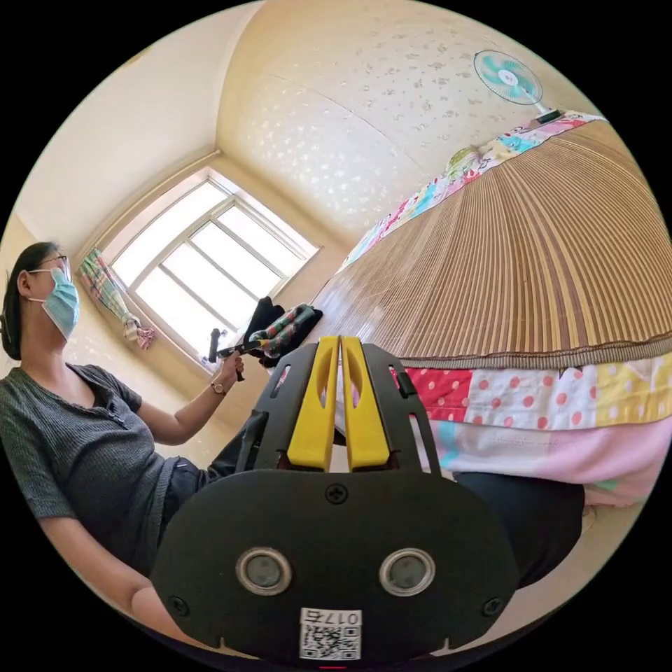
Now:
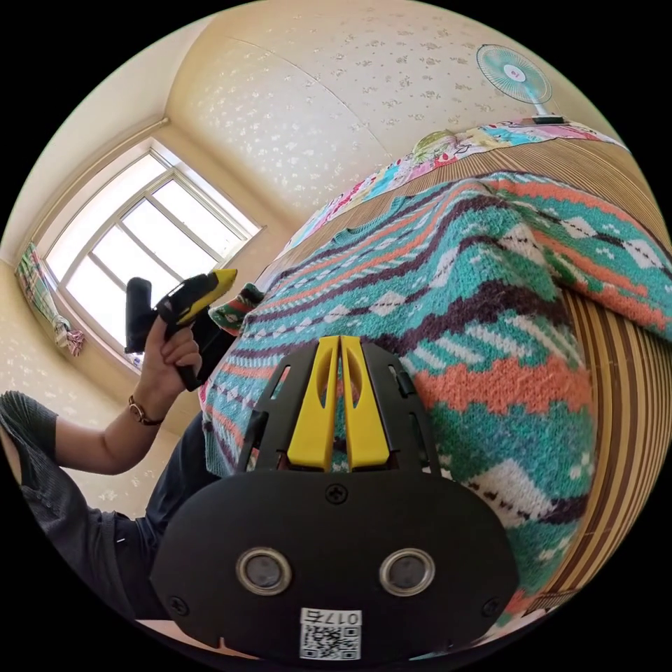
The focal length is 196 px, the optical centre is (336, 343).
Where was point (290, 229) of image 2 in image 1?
[345, 248]
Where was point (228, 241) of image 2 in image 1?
[289, 261]
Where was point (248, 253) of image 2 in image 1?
[308, 271]
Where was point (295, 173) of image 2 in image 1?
[345, 198]
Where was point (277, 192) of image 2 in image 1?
[331, 216]
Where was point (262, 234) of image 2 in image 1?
[320, 254]
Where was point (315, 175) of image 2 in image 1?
[364, 198]
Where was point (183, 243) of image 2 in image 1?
[249, 261]
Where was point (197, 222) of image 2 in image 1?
[260, 244]
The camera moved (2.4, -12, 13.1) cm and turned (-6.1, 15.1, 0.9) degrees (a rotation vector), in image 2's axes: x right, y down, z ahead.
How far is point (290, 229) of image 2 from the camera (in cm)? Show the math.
In image 1: (345, 248)
Lens distortion: too large to triangulate
Estimated depth ≈ 181.9 cm
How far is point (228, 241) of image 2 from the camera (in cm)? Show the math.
In image 1: (289, 261)
Lens distortion: too large to triangulate
Estimated depth ≈ 168.1 cm
